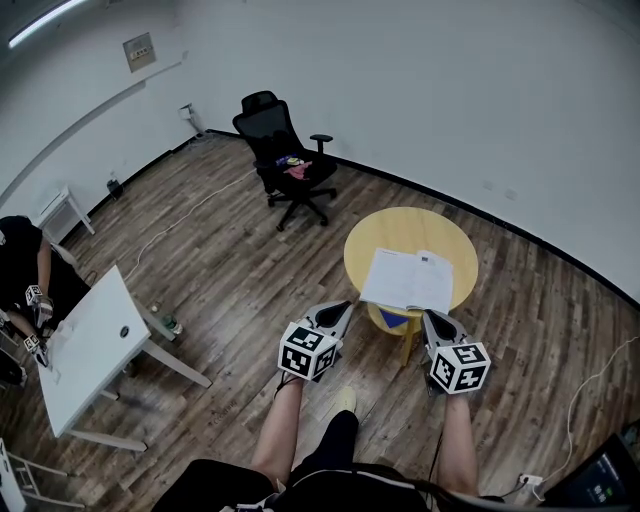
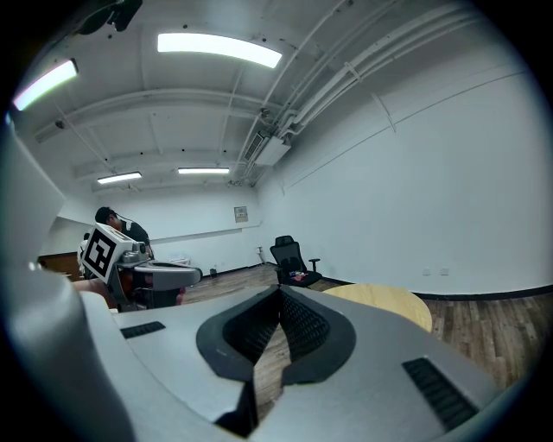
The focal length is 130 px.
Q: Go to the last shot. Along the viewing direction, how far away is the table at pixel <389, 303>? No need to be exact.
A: 43 centimetres
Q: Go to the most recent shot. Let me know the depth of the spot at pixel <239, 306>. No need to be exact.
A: 7 centimetres
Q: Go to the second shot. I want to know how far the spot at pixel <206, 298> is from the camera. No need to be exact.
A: 228 centimetres
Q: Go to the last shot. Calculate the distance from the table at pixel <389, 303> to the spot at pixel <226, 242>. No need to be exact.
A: 433 centimetres
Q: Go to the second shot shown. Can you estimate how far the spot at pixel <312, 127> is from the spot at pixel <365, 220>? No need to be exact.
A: 201 centimetres
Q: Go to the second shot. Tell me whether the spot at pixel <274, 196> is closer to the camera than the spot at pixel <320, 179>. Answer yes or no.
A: no
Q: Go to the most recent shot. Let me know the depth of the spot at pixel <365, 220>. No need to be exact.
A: 162 centimetres
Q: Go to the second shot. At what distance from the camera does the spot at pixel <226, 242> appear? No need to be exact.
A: 414 centimetres
